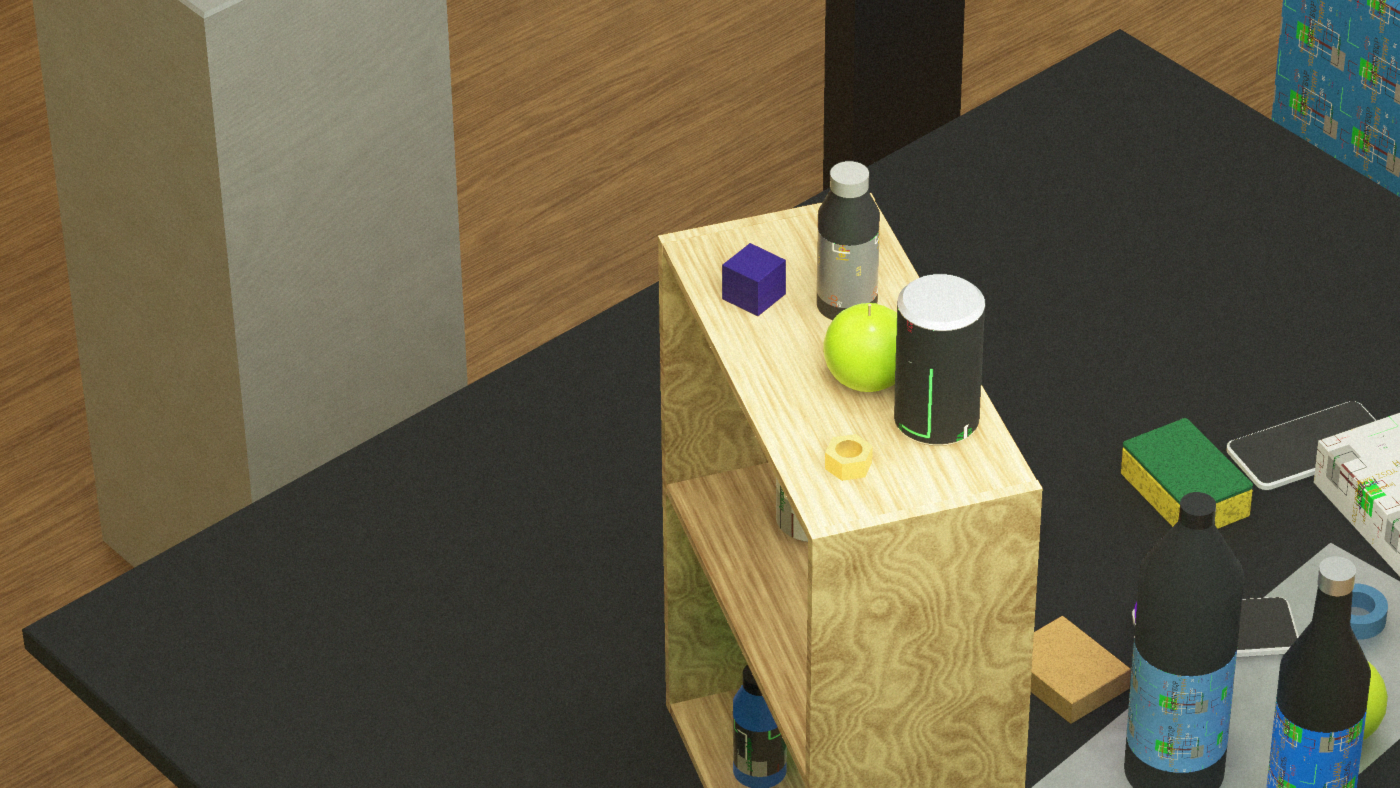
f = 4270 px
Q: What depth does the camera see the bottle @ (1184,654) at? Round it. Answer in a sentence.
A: The depth of the bottle @ (1184,654) is 3.6 m.
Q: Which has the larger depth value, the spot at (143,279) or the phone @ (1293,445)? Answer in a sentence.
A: Between the phone @ (1293,445) and the spot at (143,279), the one that lies farther from the camera is the spot at (143,279).
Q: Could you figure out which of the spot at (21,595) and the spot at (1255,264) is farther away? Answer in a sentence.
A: Between the spot at (21,595) and the spot at (1255,264), the one lying at greater depth is the spot at (21,595).
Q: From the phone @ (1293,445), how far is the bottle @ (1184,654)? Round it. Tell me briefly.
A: Straight-line distance, the phone @ (1293,445) to the bottle @ (1184,654): 0.5 m.
